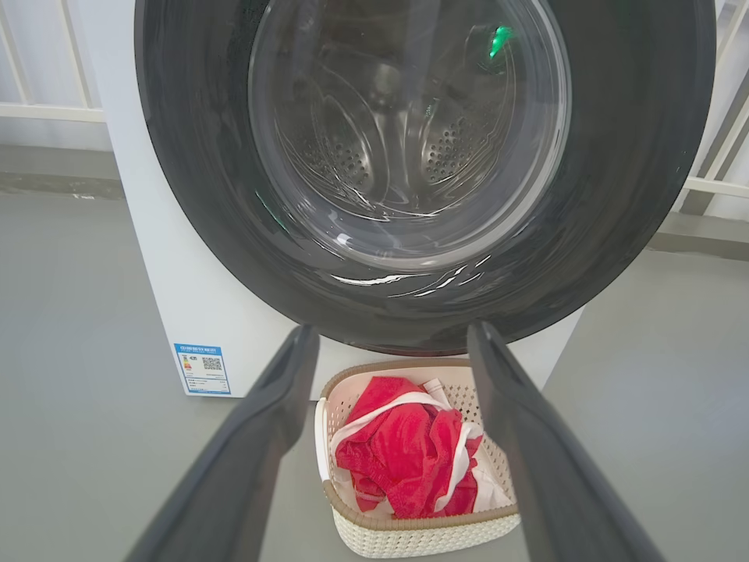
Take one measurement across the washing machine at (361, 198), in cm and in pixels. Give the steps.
Physical size ≈ 59.4 cm
Edge pixels: (126, 198), (674, 198)
Apparent size = 674 - 126 = 548 px
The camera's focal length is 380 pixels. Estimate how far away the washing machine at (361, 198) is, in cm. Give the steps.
Depth = focal length * physical size / apparent size = 380 * 59.4 / 548 = 41.2 cm
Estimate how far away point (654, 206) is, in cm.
38.4
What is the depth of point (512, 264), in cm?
46.5
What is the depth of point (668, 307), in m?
1.09
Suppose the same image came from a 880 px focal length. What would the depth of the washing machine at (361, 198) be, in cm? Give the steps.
Depth = focal length * physical size / apparent size = 880 * 59.4 / 548 = 95.4 cm
